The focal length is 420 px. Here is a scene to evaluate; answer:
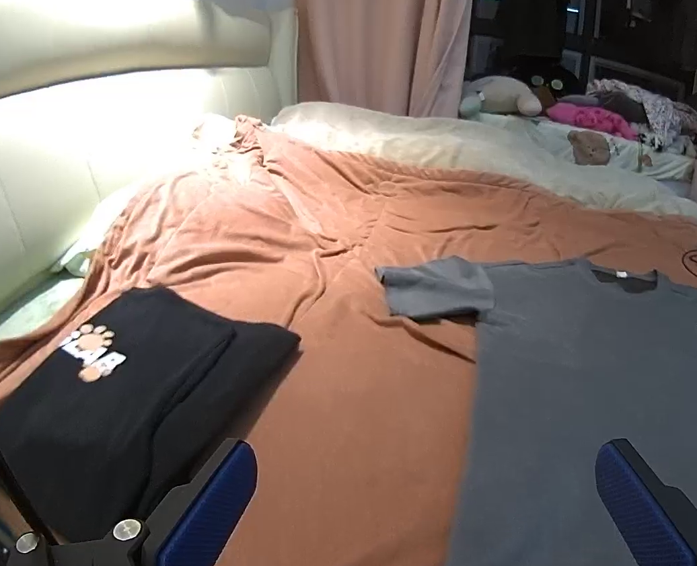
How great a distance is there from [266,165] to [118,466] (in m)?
0.820

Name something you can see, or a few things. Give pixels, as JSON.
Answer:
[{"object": "cream padded headboard", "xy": [16, 177]}]

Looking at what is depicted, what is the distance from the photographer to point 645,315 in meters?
0.537

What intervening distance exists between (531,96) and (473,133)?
536 mm

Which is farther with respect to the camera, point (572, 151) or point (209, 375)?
point (572, 151)

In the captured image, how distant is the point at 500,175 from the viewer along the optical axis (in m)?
1.013

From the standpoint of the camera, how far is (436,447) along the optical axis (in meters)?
0.346

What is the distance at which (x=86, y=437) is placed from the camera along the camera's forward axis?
28.9 cm

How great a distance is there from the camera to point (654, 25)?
144.3 cm

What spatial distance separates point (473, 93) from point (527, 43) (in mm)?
552

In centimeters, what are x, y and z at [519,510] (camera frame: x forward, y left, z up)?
(26.5, -12.8, -17.6)

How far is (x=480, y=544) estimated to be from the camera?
24.1 cm

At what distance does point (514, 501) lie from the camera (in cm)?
27.4

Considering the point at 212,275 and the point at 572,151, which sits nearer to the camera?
the point at 212,275

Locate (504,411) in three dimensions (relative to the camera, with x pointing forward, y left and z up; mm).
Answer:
(372, -151, -126)

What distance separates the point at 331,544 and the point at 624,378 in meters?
0.383

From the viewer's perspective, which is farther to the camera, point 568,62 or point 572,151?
point 568,62

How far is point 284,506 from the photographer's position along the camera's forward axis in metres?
0.292
